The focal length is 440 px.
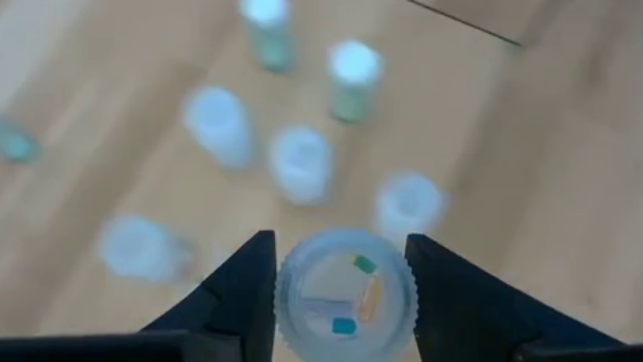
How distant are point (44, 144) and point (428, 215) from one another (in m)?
0.315

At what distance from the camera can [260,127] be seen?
319 millimetres

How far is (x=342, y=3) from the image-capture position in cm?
35.3

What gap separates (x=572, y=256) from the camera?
336 millimetres

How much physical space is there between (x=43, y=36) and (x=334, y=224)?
0.322 meters

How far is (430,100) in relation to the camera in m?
0.326

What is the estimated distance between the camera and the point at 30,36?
0.391 meters

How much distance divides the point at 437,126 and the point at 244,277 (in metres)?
0.265

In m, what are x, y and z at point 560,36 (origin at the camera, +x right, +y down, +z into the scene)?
(0.211, -0.128, 0.397)

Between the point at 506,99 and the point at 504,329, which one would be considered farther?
the point at 506,99

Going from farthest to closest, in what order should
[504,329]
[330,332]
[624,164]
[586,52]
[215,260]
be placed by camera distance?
[586,52] → [624,164] → [215,260] → [330,332] → [504,329]

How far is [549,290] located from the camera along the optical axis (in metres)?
0.328

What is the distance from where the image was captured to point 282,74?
1.091 feet

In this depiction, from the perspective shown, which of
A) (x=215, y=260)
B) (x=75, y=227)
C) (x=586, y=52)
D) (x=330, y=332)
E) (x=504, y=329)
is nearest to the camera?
(x=504, y=329)

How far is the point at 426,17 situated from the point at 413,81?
0.059 meters

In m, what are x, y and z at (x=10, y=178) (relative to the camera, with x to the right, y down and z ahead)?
(-0.253, -0.002, 0.349)

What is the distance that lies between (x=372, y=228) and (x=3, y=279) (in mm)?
280

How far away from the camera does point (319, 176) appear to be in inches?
9.98

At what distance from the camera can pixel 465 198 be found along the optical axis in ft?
1.144

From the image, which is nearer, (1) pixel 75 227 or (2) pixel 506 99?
(1) pixel 75 227

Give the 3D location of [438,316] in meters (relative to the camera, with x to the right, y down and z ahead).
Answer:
(0.022, 0.026, 0.084)

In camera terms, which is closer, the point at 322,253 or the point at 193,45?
the point at 322,253

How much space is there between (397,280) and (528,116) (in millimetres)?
329
